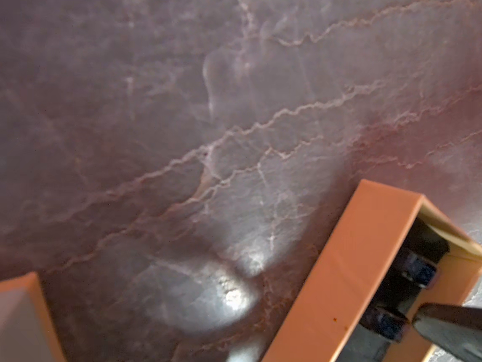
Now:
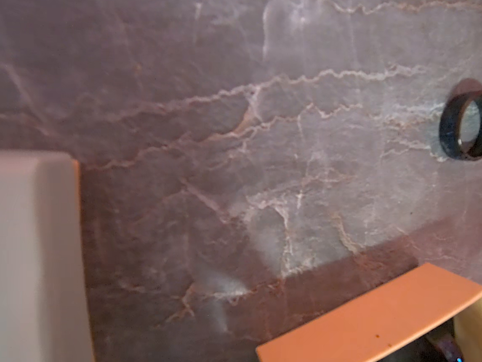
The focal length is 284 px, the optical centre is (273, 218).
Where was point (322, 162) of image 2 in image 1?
[290, 200]
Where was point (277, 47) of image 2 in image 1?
[224, 101]
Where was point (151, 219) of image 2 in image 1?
[125, 300]
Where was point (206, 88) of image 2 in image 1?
[155, 162]
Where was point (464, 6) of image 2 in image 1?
[419, 6]
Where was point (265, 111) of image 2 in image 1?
[222, 169]
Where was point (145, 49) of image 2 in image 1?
[81, 140]
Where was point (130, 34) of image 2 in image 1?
[60, 129]
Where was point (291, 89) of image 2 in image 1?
[247, 140]
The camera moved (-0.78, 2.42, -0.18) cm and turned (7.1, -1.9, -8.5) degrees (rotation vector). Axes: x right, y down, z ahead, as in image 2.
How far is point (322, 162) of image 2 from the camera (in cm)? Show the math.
Same point in image 1: (290, 200)
Lens distortion: small
With the camera's turn undone = (290, 200) rotated by (-7.1, 1.9, 8.5) degrees = (299, 239)
Disparity in y = 239 - 162 = 77 px
Pixels from centre = 239 - 218 = 21 px
Depth = (focal length · move down - pixels from centre · move ahead) / disparity = (284 · 2.42 - 21 · (-0.18)) / 77 = (687.28 - (-3.78)) / 77 = 691.06 / 77 = 9.0 cm
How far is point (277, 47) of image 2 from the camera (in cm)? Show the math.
Same point in image 1: (224, 101)
Lens distortion: small, but non-square pixels can throw off triangulation
Estimated depth ≈ 7.9 cm
